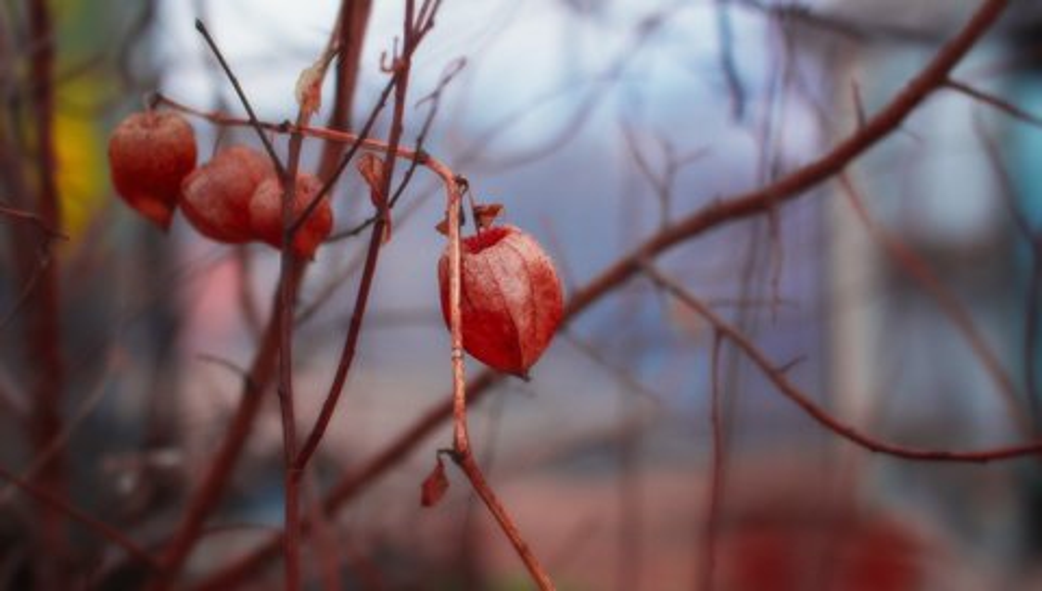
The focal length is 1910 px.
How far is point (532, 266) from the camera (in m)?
0.61
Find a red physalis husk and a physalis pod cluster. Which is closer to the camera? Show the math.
Red physalis husk: at (504, 298), depth ≈ 60.3 cm
Physalis pod cluster: at (209, 185), depth ≈ 67.3 cm
Compare the depths: 60.3 < 67.3
Answer: red physalis husk
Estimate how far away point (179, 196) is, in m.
0.69
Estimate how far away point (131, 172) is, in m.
0.69
